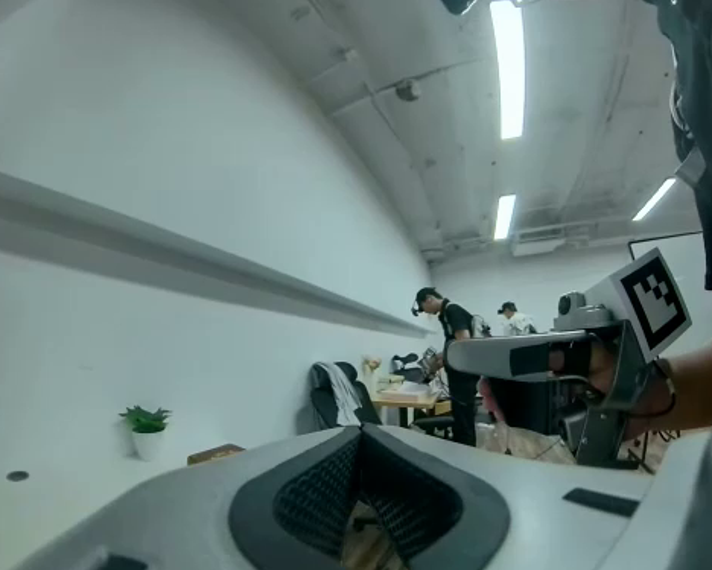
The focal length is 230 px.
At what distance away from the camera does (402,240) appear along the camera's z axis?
3.19 metres

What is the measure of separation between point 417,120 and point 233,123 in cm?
186.8

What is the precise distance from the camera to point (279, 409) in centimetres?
102.0

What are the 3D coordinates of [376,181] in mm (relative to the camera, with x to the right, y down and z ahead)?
(252, -1274, 2736)

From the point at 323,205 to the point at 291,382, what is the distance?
3.733 ft

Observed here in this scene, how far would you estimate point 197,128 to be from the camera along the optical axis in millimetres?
750

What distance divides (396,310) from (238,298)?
5.694 ft

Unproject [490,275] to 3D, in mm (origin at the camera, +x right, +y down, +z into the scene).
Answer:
(2605, -219, 4132)

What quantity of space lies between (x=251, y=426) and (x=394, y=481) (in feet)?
3.55

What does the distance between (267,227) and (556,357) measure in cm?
110.9

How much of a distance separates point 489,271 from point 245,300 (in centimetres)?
443.9

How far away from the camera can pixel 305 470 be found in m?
0.06

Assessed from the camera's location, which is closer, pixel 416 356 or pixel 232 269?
pixel 232 269

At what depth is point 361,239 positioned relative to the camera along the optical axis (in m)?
1.97

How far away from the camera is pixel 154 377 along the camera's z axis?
0.59 metres

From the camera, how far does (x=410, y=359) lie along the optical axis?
2.50 m

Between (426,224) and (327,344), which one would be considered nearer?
(327,344)

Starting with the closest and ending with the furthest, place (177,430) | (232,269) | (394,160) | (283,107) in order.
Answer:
(177,430)
(232,269)
(283,107)
(394,160)

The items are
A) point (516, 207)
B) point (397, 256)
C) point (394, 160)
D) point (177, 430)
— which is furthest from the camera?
point (516, 207)

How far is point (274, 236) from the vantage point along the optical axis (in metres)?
1.07

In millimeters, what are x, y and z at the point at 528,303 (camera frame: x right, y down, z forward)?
(3161, 266, 3655)

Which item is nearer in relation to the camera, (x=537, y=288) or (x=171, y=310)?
(x=171, y=310)

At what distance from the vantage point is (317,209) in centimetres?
144.9
